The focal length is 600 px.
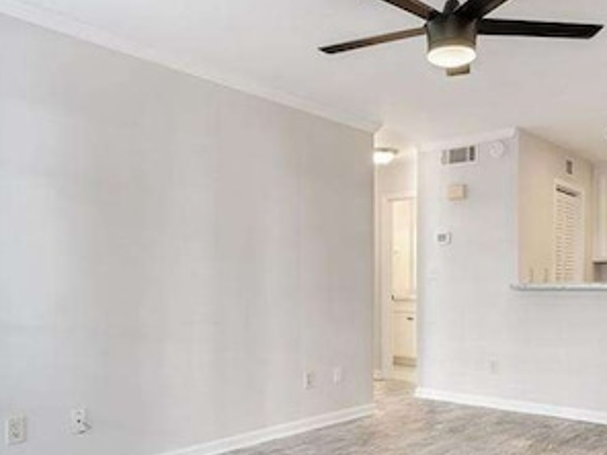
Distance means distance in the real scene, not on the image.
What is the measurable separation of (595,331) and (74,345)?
12.4 ft

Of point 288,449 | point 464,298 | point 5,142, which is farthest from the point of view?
point 464,298

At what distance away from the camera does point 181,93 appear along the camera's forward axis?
3752mm

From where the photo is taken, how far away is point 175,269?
11.9ft

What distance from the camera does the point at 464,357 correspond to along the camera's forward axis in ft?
17.3

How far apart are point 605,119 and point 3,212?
4314 millimetres

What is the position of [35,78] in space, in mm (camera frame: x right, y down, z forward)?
(-1304, -717, 3178)

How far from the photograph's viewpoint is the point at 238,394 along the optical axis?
3895mm

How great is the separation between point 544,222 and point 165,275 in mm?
3597

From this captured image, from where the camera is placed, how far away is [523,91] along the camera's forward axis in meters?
4.14

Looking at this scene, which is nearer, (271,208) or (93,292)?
(93,292)

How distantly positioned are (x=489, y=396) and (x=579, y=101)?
2540 mm

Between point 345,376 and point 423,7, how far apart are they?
3035 millimetres

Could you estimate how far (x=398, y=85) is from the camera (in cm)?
410

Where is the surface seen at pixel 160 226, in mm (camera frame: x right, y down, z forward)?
(-810, 8, 3578)

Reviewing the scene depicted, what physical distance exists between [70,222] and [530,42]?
2.63 m

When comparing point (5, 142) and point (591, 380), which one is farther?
point (591, 380)

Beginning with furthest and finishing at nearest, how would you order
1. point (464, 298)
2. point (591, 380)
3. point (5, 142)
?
point (464, 298)
point (591, 380)
point (5, 142)

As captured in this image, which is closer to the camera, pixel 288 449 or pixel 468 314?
pixel 288 449

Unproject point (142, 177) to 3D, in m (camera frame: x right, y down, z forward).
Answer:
(-0.89, -0.27, 3.52)

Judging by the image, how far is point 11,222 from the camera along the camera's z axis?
302cm

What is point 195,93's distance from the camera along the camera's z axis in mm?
3826

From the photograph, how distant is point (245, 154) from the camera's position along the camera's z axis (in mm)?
4079
